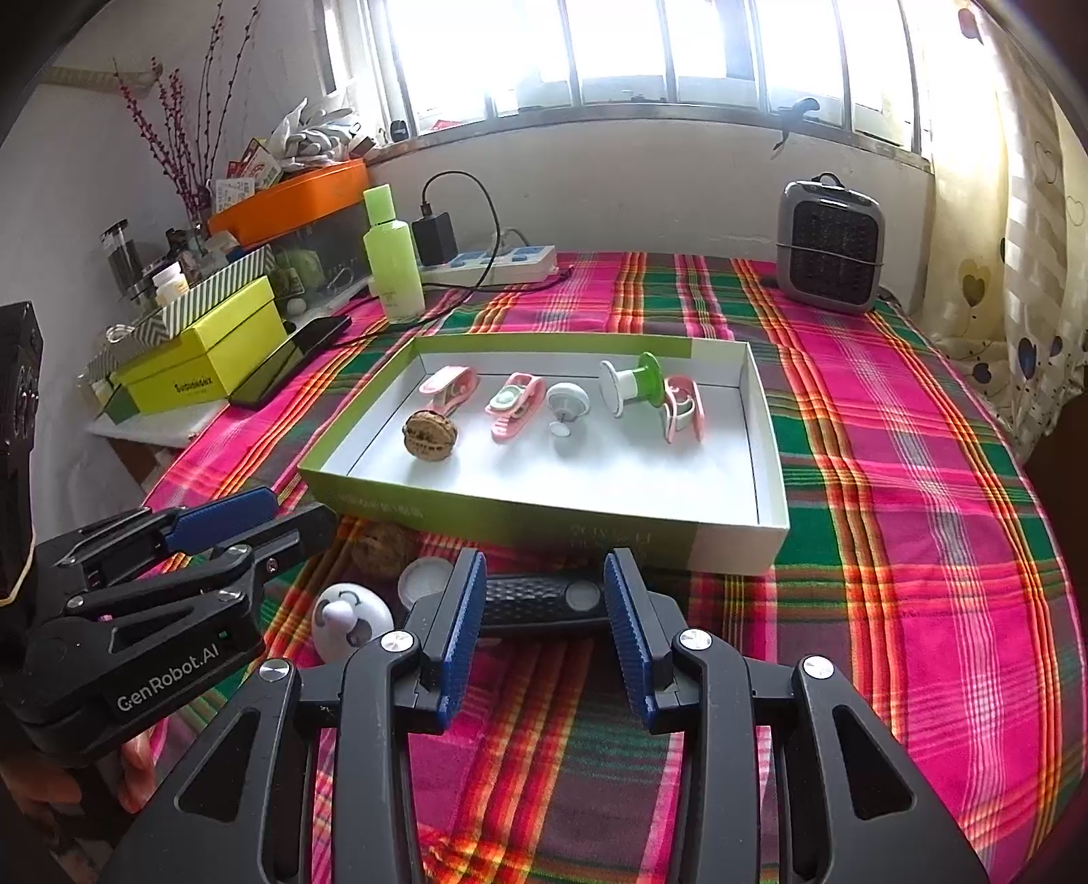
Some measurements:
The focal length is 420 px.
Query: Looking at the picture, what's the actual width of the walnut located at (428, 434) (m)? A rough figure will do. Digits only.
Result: 0.03
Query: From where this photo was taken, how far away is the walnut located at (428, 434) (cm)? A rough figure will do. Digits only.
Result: 23
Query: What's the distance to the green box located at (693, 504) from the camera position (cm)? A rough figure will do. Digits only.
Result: 20
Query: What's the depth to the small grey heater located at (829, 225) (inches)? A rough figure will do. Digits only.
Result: 11
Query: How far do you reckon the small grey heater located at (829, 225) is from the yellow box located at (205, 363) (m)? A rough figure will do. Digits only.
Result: 0.68
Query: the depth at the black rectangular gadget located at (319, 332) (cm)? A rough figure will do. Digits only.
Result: 42
